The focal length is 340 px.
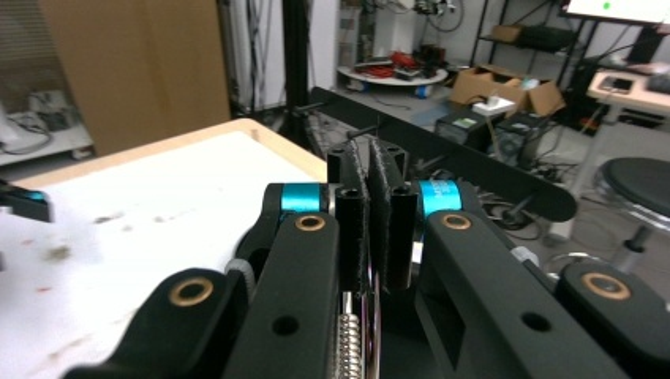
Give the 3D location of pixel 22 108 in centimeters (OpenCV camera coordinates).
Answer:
(-167.7, -43.5, 183.4)

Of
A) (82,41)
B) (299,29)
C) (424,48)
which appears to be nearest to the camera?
(299,29)

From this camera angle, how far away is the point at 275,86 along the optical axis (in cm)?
188.8

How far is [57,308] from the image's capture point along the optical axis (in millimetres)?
343

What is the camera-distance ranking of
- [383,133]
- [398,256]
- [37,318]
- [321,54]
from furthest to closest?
[321,54] → [37,318] → [383,133] → [398,256]

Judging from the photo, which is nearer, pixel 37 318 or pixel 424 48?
pixel 37 318

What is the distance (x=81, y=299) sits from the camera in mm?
353

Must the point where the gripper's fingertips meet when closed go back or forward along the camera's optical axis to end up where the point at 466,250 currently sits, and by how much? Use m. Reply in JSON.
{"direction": "back", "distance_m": 0.047}

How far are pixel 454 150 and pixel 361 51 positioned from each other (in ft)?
9.366

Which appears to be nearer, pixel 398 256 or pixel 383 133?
pixel 398 256

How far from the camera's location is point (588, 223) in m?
1.553

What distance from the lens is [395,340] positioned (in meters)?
0.328

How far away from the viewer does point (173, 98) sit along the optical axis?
1.802 meters

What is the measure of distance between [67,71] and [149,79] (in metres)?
0.324

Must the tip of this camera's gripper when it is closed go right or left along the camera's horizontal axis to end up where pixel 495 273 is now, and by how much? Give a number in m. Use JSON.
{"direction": "right", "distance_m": 0.019}

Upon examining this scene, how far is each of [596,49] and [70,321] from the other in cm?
307.6

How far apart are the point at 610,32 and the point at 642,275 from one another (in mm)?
1796

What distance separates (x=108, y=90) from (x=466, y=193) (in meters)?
1.952

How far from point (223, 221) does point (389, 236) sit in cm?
41.3

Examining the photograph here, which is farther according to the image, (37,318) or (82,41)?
(82,41)

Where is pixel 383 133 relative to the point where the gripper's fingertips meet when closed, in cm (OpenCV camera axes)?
(3.3, -5.4, 18.3)

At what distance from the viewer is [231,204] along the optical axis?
1.631 feet

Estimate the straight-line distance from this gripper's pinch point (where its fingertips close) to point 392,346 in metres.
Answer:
0.258

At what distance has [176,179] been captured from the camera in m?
0.546

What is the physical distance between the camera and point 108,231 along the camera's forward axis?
43.9cm

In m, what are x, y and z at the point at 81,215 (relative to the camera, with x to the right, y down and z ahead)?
(-0.344, 0.036, 0.463)

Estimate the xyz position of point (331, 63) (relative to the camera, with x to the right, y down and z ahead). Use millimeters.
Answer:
(-26, -847, 2323)
